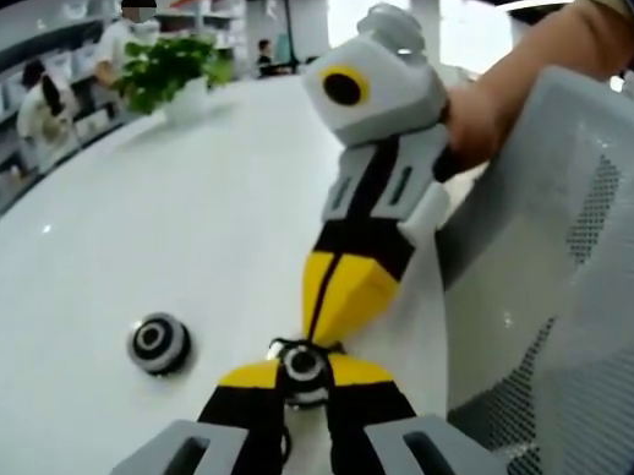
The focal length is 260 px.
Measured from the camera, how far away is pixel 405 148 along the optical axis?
0.133 meters

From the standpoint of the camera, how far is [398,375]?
13.2 cm

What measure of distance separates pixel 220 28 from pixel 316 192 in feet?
13.446

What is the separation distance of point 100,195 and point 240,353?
0.408m

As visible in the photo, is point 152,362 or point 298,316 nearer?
point 152,362

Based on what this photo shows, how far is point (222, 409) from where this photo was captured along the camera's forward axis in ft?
0.213

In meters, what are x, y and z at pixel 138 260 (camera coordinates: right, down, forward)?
(-0.173, 0.022, 0.210)

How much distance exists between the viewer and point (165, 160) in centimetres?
41.0

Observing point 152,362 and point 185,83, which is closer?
point 152,362

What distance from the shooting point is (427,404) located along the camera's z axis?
0.115m

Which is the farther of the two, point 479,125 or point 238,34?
point 238,34

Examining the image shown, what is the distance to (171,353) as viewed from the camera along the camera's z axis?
0.123 metres

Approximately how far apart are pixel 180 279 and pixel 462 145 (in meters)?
0.234

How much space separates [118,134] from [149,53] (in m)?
0.457

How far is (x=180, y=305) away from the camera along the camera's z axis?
171 mm

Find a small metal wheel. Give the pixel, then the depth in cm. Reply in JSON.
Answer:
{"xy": [301, 367], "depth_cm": 12.1}

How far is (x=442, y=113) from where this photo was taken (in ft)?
0.449

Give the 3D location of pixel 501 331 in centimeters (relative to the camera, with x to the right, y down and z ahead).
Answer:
(14.1, 6.9, 15.1)
